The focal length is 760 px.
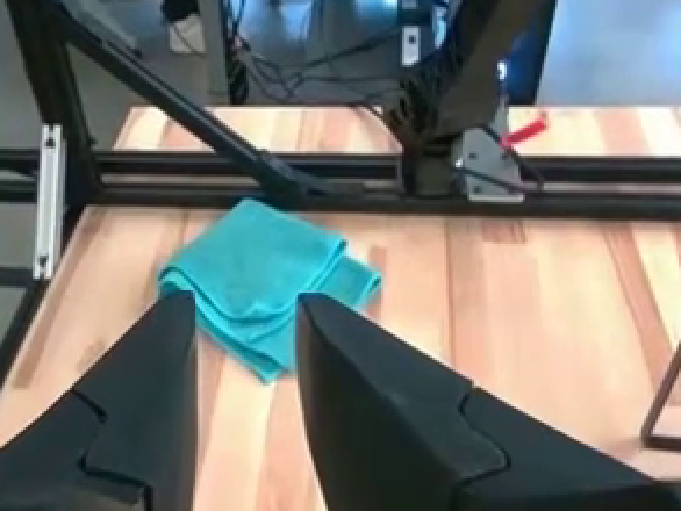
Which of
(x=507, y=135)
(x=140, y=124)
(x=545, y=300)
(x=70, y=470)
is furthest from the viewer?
(x=140, y=124)

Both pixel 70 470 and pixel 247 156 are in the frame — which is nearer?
pixel 70 470

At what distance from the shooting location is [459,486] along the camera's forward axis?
0.065 metres

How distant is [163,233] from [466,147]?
0.313 m

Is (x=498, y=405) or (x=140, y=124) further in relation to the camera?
(x=140, y=124)

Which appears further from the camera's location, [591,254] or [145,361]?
[591,254]

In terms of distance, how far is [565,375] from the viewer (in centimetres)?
64.2

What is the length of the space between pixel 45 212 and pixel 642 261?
1.821 ft

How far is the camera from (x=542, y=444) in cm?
7.2

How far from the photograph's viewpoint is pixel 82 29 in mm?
647

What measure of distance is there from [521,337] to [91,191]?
17.57 inches

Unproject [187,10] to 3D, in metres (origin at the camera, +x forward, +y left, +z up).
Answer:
(2.236, 0.469, 0.756)

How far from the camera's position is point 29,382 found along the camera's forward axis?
2.045 ft

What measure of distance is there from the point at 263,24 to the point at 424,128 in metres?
2.206

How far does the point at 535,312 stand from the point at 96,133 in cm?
53.1

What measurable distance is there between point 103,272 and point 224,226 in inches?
5.01

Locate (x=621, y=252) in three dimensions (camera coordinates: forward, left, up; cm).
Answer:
(73.8, -24.5, 0.6)

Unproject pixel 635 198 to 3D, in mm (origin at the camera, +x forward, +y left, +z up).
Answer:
(769, -269, 56)

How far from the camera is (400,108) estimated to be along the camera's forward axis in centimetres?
72.9

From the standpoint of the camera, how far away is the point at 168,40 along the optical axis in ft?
8.443

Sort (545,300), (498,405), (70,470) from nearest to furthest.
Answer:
(70,470)
(498,405)
(545,300)

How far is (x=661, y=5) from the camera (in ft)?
9.593

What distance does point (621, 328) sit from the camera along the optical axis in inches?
26.54
